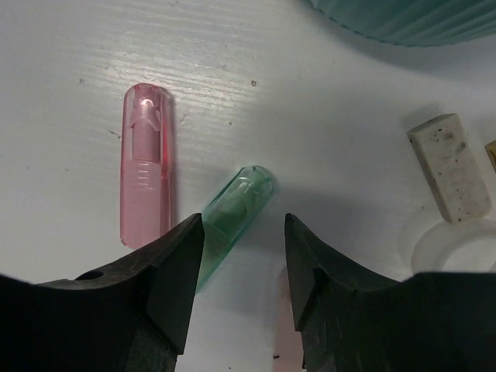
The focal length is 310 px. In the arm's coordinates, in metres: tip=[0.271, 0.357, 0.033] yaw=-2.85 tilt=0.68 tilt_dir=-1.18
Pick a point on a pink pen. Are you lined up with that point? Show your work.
Pink pen: pixel (145, 158)
Spot straight below the gripper: (244, 218)
Offset right in the image ≈ -0.048 m
Offset up in the image ≈ 0.031 m
Image right, in the arm's axes = (cos(yaw), sin(yaw)) = (cos(-2.85), sin(-2.85)) = (-0.958, -0.287)
Image up, in the arm's axes = (-sin(yaw), cos(yaw)) = (0.287, -0.958)
Move = offset right · image right + offset up · image up = -0.048 · (-0.958, -0.287) + 0.031 · (0.287, -0.958) = (0.055, -0.016) m
New position = tip + move = (0.271, 0.357) + (0.055, -0.016) = (0.326, 0.341) m
Distance to move = √(0.055² + (-0.016)²) = 0.057 m
Lined up (within 0.02 m)? 0.057 ≥ 0.02, so no
